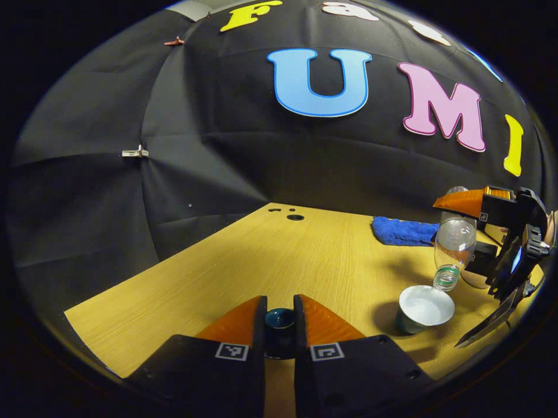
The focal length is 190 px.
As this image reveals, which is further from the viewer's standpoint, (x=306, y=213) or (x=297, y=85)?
(x=306, y=213)

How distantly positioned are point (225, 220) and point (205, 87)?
65.4cm

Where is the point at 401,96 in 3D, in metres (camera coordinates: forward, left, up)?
(0.383, -0.379, 0.405)

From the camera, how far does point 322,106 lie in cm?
49.3

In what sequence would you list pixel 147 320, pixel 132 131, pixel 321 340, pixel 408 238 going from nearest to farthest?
pixel 321 340, pixel 147 320, pixel 408 238, pixel 132 131

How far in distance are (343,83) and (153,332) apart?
769 mm

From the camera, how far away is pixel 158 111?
0.51m

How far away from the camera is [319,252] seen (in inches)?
15.25

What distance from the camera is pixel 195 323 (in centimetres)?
16.8

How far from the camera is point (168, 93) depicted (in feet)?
1.67

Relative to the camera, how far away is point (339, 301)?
8.98 inches

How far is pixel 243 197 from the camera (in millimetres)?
751

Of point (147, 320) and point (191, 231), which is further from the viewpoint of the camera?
point (191, 231)

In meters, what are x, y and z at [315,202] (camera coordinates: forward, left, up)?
(0.688, -0.136, 0.028)

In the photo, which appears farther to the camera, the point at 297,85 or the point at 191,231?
the point at 191,231

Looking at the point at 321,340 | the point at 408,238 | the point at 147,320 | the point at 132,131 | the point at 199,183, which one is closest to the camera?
the point at 321,340

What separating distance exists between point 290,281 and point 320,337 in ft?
0.69

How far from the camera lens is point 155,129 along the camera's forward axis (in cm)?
52.9

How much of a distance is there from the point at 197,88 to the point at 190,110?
0.12 metres

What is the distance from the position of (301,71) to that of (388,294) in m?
0.71

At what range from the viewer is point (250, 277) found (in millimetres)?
283

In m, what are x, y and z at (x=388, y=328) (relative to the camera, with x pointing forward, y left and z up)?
(0.156, -0.135, -0.167)

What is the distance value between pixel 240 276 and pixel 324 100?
58.4cm
